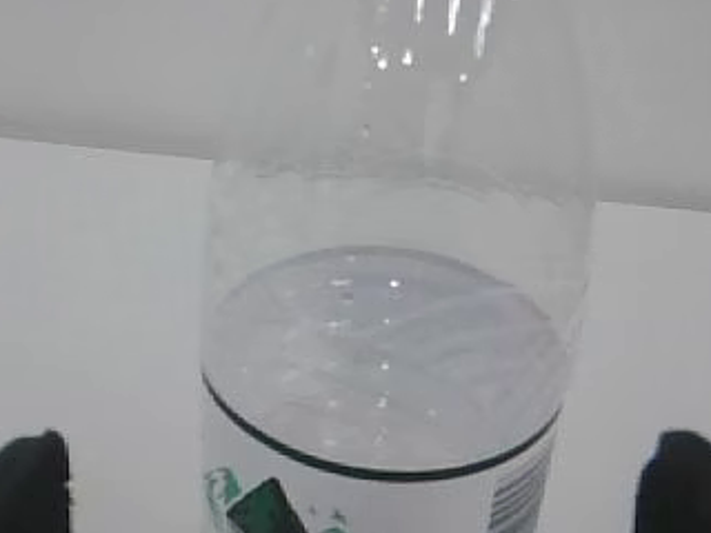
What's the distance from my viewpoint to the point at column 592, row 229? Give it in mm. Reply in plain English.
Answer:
The point at column 592, row 229 appears at a camera distance of 485 millimeters.
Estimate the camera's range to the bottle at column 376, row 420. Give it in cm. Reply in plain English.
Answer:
The estimated depth of the bottle at column 376, row 420 from the camera is 16.5 centimeters.
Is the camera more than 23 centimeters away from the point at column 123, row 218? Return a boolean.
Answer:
True
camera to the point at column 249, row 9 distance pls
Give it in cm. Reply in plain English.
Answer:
The point at column 249, row 9 appears at a camera distance of 48.9 centimeters.
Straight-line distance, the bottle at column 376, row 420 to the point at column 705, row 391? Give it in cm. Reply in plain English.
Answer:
The bottle at column 376, row 420 and the point at column 705, row 391 sit about 25.7 centimeters from each other.
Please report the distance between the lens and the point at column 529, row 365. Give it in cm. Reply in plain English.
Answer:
Measured from the camera, the point at column 529, row 365 is 16.7 centimeters away.
